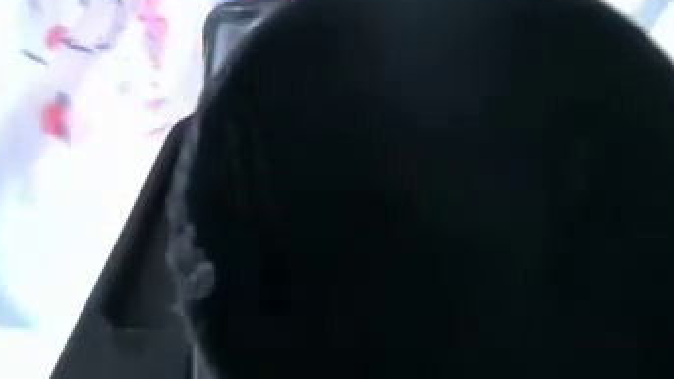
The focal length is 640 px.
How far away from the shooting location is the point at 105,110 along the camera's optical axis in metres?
0.246

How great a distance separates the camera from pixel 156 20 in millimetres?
246

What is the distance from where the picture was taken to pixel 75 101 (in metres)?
0.244

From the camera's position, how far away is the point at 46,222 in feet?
0.787

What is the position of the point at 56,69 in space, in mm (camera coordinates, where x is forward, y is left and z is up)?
(238, 110, 47)

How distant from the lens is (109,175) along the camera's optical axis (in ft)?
0.810

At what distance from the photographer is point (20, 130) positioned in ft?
0.775

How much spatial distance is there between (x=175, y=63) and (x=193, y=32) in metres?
0.014

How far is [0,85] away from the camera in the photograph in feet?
0.748

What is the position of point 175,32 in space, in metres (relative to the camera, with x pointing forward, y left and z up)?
(0.247, 0.064, 0.063)

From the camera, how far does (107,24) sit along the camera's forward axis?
241mm

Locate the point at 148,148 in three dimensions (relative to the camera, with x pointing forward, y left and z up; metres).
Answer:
(0.252, 0.076, 0.017)

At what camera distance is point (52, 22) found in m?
0.232
